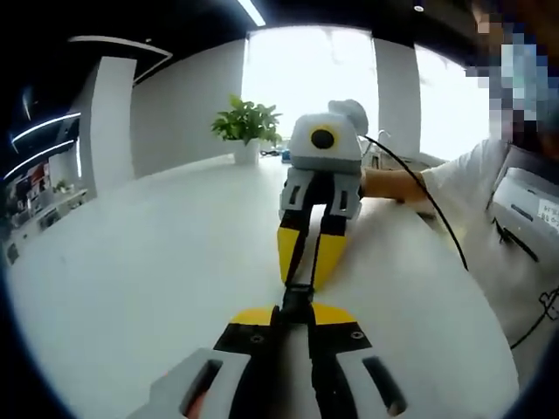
Prompt: What distance separates the surface at (x=197, y=133) from the camera? Tell me briefly.
Response: About 87.0 inches.

Prompt: What distance separates the surface at (x=155, y=258) from the camera? Tell me briefly.
Response: About 7.2 inches.

Prompt: What distance separates the surface at (x=401, y=237) from the camera? Tell me briefly.
Response: About 9.0 inches.

Prompt: What distance separates the surface at (x=273, y=60) from the camera? Tell me briefly.
Response: About 68.2 inches.

